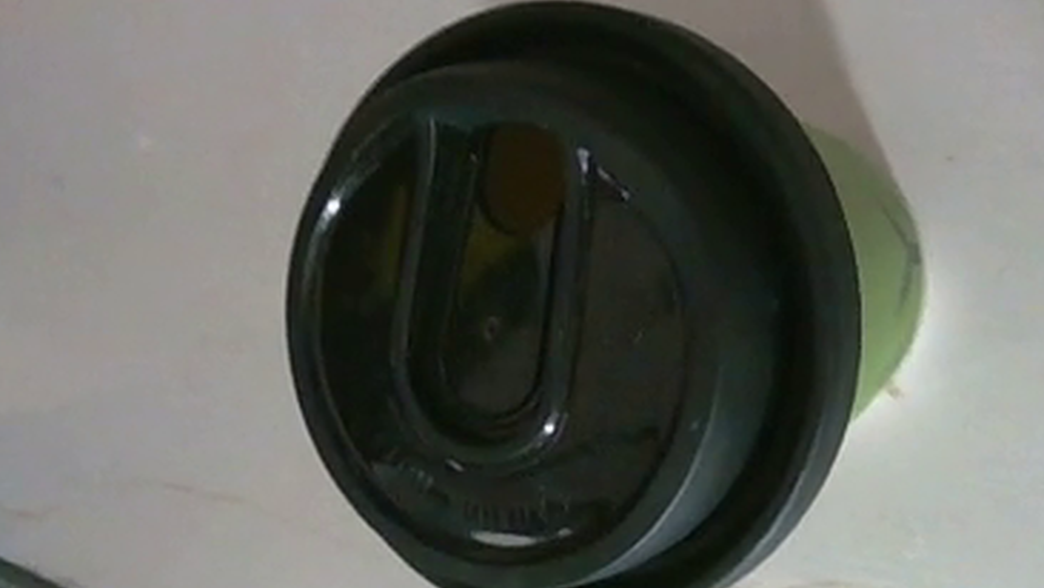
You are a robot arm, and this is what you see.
(1) Can the hand, opened 50 mm, get around the lid at pixel (569, 355)? True or false?
Solution: False.
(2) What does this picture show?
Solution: It shows a cup with a dark plastic lid, seen from above on a pale surface.
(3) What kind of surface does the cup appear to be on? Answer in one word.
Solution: Table
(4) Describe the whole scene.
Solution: A cup with a shiny dark lid is seen from above, with part of its light green body showing on the right. The lid has a U-shaped ridge and a round opening. The cup is on a pale, mostly plain surface, with a small dark object just visible in the bottom left corner.
